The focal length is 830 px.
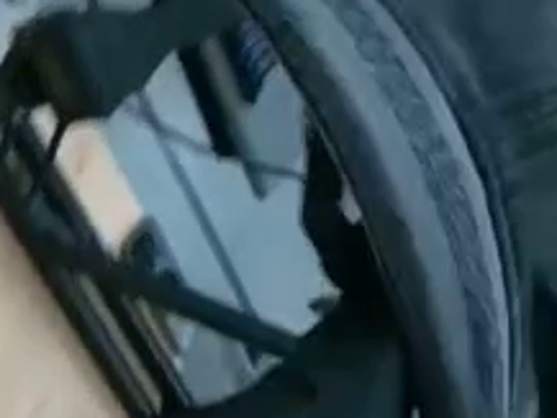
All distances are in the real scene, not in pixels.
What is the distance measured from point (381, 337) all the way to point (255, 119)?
101.3cm

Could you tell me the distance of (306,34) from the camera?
9.5cm

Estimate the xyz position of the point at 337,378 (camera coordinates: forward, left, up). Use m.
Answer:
(0.073, -0.005, -0.014)

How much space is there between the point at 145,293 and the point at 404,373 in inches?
26.82

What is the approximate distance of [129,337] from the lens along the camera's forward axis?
837mm

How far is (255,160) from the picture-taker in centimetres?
107.2

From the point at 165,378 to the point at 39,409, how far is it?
6.39 inches

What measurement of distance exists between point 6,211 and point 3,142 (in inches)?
2.28

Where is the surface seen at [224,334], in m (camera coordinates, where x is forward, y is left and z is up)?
(0.755, 0.044, -0.109)

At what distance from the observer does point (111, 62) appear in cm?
65.7

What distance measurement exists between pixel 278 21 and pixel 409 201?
2.6 centimetres

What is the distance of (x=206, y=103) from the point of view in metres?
1.053

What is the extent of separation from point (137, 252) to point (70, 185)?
11.8 centimetres

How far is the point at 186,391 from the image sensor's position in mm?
870

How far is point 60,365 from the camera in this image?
758mm

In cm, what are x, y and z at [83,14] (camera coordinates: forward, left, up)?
(64.5, 14.6, 14.9)

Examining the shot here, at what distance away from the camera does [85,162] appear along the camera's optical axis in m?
0.842

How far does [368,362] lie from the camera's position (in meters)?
0.075
